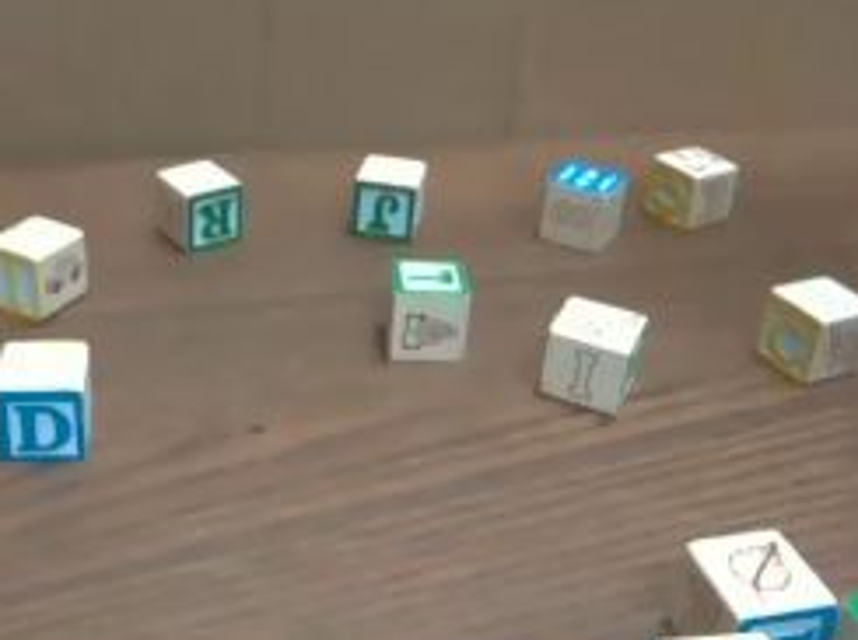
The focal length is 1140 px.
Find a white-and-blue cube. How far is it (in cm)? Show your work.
Position in the image: (43, 382)
Endpoints: (42, 340), (42, 459)
Span in the image = 459 − 340 = 119 px
Physical span ≈ 4.1 cm
Depth = focal length × physical span / span in the image = 1140 × 4.1 / 119 = 39.3 cm
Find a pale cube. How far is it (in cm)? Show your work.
Position in the image: (36, 253)
Endpoints: (31, 218), (42, 319)
Span in the image = √((42 − 31)² + (319 − 218)²) = 102 px
Physical span ≈ 4.2 cm
Depth = focal length × physical span / span in the image = 1140 × 4.2 / 102 = 46.9 cm
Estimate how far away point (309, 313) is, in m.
0.484
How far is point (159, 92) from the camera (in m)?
0.611
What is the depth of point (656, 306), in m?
0.500
